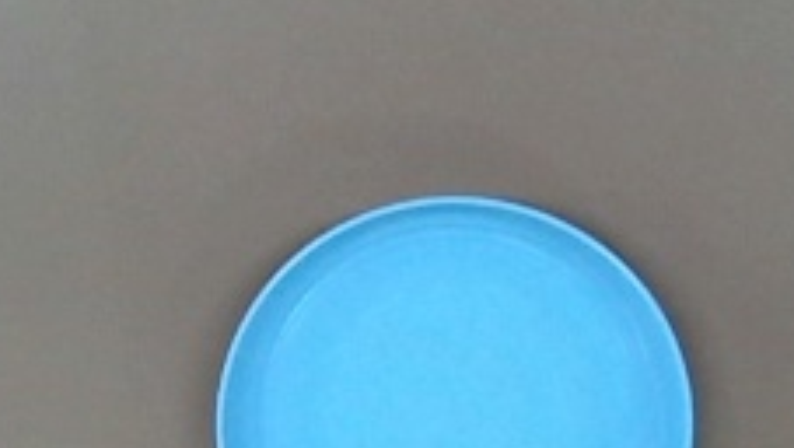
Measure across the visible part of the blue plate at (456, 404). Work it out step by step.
True size ~ 19.7 cm
Opposite edges: (218, 423), (690, 423)
Apparent size = 690 - 218 = 472 px
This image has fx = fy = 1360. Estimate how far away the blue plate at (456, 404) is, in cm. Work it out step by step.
Depth = focal length * true size / apparent size = 1360 * 19.7 / 472 = 56.8 cm
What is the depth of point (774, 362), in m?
0.576
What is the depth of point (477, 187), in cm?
56.4
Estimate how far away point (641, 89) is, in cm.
55.3
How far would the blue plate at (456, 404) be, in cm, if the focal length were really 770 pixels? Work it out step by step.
Depth = focal length * true size / apparent size = 770 * 19.7 / 472 = 32.1 cm
